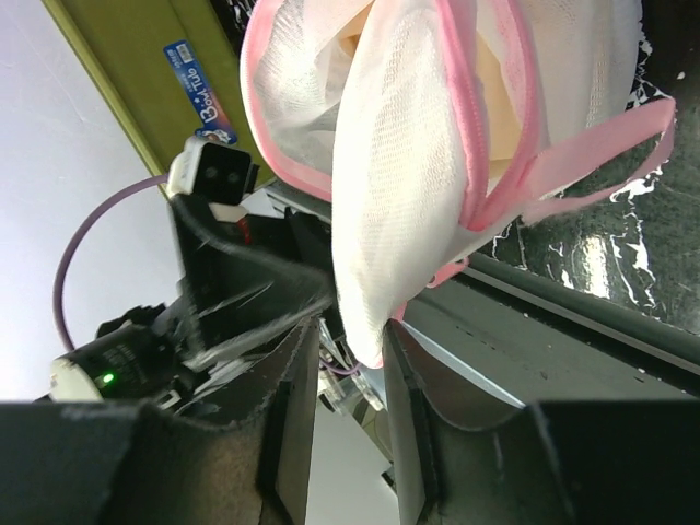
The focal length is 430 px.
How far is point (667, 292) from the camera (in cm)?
21.3
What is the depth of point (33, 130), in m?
0.638
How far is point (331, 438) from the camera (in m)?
2.605
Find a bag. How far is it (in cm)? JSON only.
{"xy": [451, 114], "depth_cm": 10.4}
